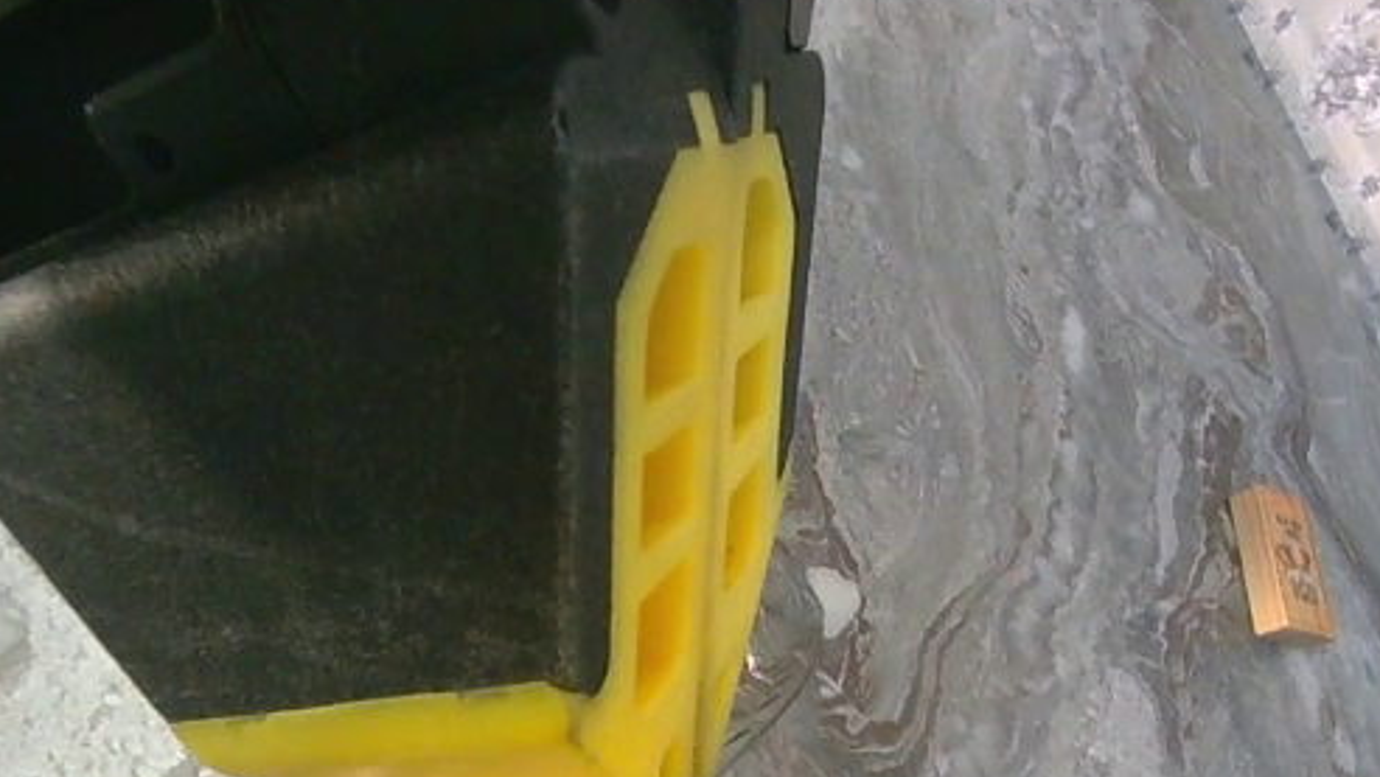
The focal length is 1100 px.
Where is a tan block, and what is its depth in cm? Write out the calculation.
Position in the image: (1283, 559)
Edges: (1265, 486), (1296, 637)
Apparent span = √((1296 - 1265)² + (637 - 486)²) = 154 px
True span ≈ 6.2 cm
Depth = focal length × true span / apparent span = 1100 × 6.2 / 154 = 44.3 cm
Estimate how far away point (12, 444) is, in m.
0.07
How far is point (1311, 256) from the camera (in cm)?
56.2
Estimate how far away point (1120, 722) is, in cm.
36.0
